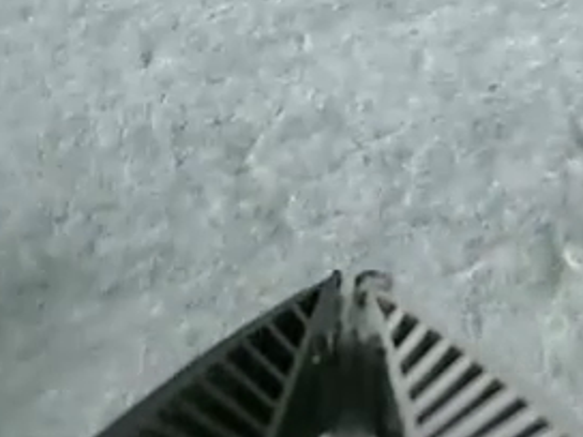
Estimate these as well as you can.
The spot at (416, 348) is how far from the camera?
about 113 mm

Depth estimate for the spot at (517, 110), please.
about 275 mm

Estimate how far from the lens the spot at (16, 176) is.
about 293 mm

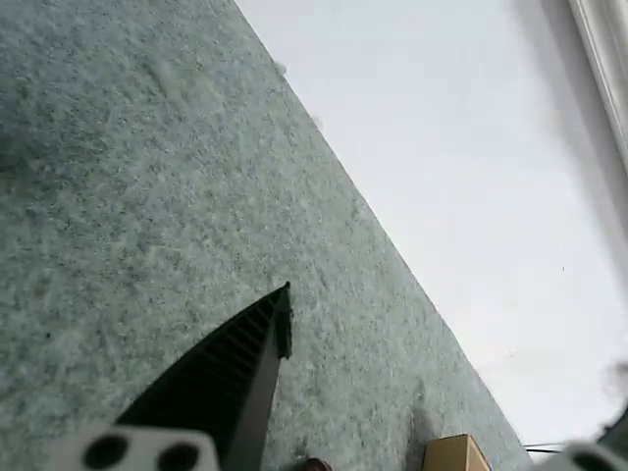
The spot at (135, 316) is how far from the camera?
about 200 mm

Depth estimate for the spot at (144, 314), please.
about 204 mm

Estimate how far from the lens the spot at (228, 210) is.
about 282 mm

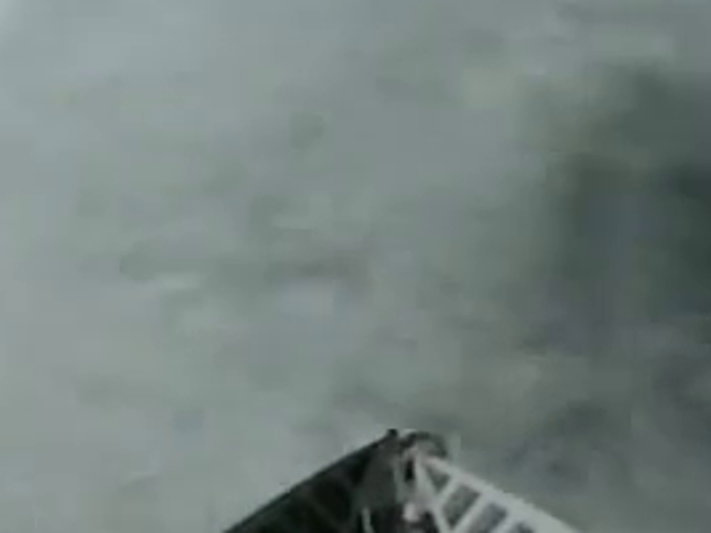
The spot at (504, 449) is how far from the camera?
about 239 mm

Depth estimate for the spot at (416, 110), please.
about 286 mm

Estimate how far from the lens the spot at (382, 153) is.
about 289 mm

